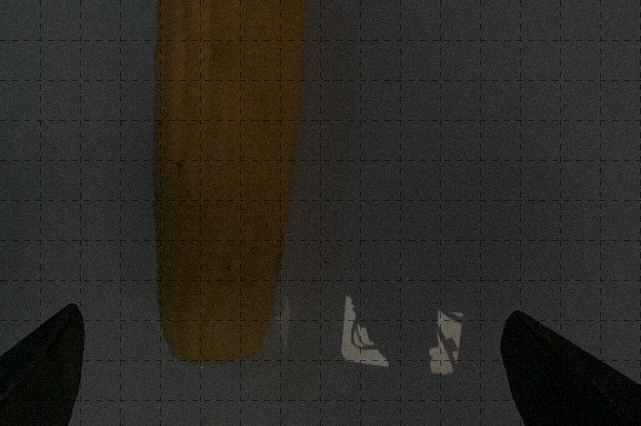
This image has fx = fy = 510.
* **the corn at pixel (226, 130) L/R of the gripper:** left
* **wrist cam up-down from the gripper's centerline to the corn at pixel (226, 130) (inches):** up: 0.6
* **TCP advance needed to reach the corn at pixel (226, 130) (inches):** 2.7
